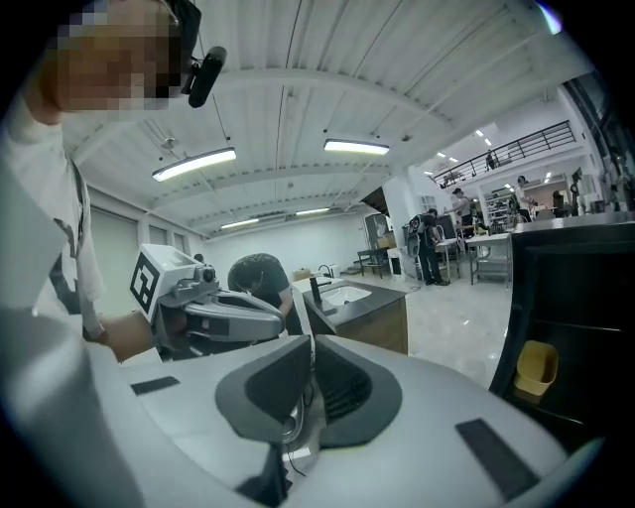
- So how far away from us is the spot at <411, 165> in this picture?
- The spot at <411, 165> is at a depth of 289 centimeters.
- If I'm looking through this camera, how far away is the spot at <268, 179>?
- By my estimate, the spot at <268, 179> is 259 centimeters from the camera.
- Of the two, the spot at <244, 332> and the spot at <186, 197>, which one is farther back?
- Of the spot at <244, 332> and the spot at <186, 197>, the more remote from the camera is the spot at <186, 197>.
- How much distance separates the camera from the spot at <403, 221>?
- The spot at <403, 221> appears at a camera distance of 342 centimeters.
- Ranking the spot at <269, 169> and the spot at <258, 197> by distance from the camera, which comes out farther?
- As for the spot at <269, 169> and the spot at <258, 197>, the farther away is the spot at <258, 197>.
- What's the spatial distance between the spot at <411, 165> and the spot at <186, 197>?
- The direct distance between the spot at <411, 165> and the spot at <186, 197> works out to 489 centimeters.
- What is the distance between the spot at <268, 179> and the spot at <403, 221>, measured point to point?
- Straight-line distance, the spot at <268, 179> to the spot at <403, 221>: 328 centimeters.
